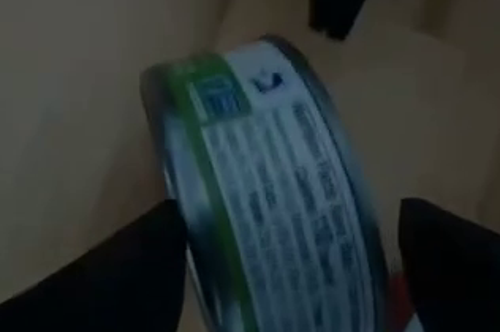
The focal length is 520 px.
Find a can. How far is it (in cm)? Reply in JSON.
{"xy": [266, 187], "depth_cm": 9.5}
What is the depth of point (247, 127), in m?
0.099
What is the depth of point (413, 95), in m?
0.195
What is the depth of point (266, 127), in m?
0.099
